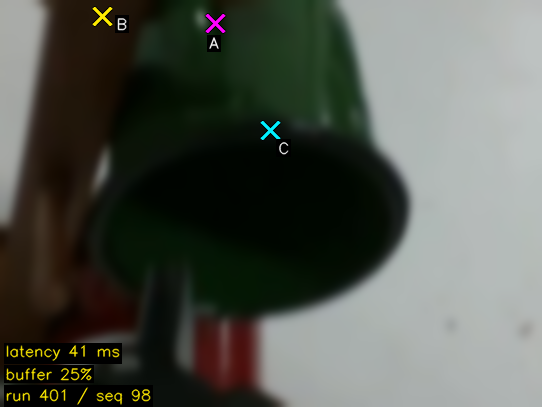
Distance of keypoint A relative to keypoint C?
3.3 centimeters.

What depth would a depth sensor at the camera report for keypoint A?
24.7 centimeters.

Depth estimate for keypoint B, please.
24.0 centimeters.

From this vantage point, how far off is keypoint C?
23.6 centimeters.

